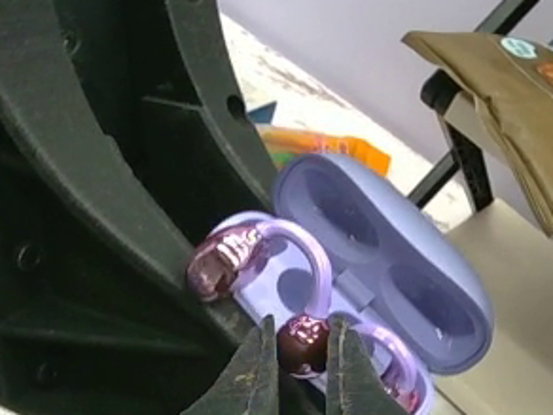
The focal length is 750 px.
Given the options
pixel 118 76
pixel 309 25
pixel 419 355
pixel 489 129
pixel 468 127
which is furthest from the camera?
pixel 309 25

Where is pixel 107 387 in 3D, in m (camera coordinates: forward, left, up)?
(0.173, 0.039, -0.042)

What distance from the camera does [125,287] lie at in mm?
162

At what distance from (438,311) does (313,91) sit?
0.745m

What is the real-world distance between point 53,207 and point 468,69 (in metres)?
0.350

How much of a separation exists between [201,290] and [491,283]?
1.904ft

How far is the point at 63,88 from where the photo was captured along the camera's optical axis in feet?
0.502

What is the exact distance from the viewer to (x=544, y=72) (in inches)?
18.57

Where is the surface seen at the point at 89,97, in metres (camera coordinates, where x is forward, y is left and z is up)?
(0.184, 0.044, 0.026)

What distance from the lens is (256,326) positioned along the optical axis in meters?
0.146

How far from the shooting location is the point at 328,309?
14.9 cm

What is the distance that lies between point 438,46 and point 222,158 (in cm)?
33.2

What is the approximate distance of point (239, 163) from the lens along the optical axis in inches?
7.31

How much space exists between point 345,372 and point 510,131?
0.332 m

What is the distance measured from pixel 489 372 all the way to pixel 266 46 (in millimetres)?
516

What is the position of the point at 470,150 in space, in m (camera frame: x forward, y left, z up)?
(0.623, -0.164, 0.048)

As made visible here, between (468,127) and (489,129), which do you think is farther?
(468,127)

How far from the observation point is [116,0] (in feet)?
0.608

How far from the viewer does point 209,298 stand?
0.494 ft

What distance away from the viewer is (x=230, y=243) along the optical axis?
15.1cm

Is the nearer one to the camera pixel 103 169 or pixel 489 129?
pixel 103 169

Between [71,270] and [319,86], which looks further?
[319,86]

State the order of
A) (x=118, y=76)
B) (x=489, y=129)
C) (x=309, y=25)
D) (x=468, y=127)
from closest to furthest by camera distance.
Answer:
(x=118, y=76)
(x=489, y=129)
(x=468, y=127)
(x=309, y=25)
